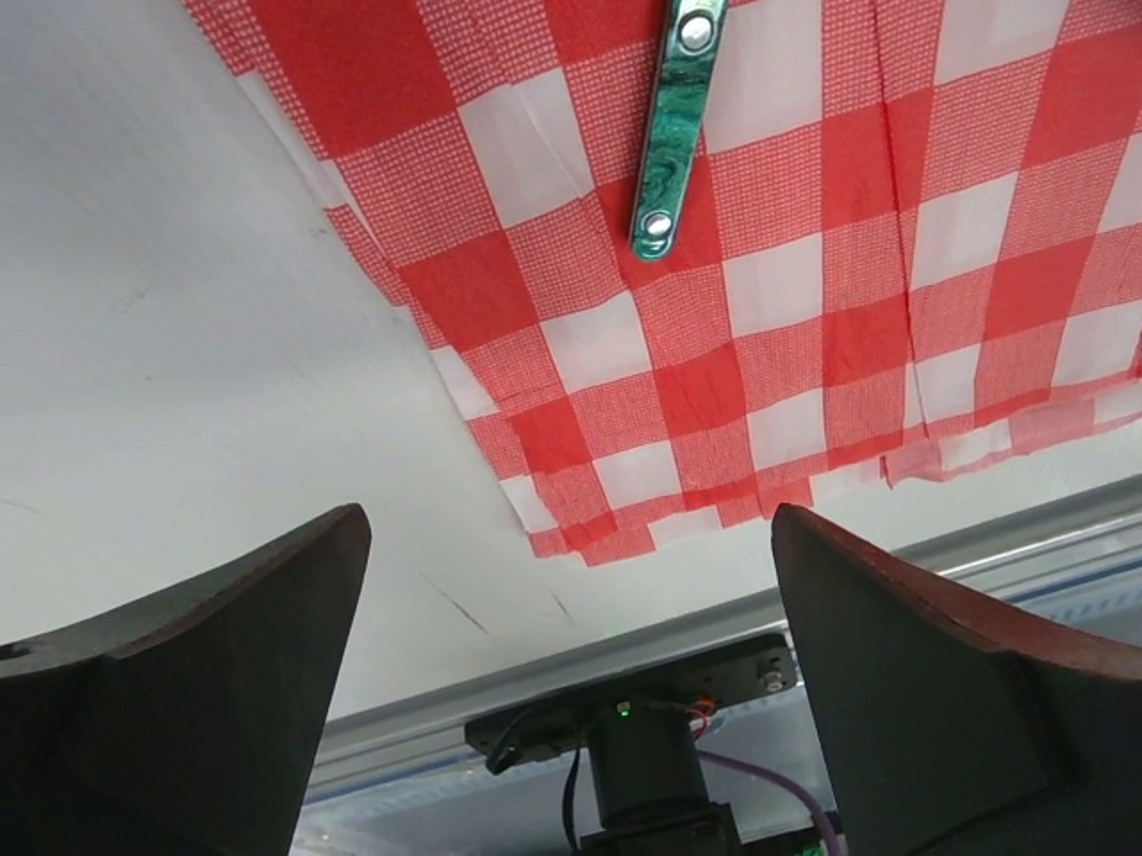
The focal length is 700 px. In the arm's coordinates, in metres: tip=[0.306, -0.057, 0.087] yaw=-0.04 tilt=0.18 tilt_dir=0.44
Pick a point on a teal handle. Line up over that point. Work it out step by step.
Teal handle: pixel (691, 36)
Where the gripper would land: (508, 330)
Gap right in the image ~ 0.041 m
Gap up in the image ~ 0.078 m
Image right, in the arm's axes = (cos(yaw), sin(yaw)) = (cos(-0.04), sin(-0.04)) = (0.999, -0.040)
Image up, in the arm's axes = (-sin(yaw), cos(yaw)) = (0.040, 0.999)
Move = gap right * image right + gap up * image up = 0.041 * (0.999, -0.040) + 0.078 * (0.040, 0.999) = (0.044, 0.076) m
Target = tip + move = (0.306, -0.057) + (0.044, 0.076) = (0.350, 0.019) m
Length of the move = sqrt(0.044**2 + 0.076**2) = 0.088 m
Lined up already (within 0.02 m)? 0.088 >= 0.02, so no
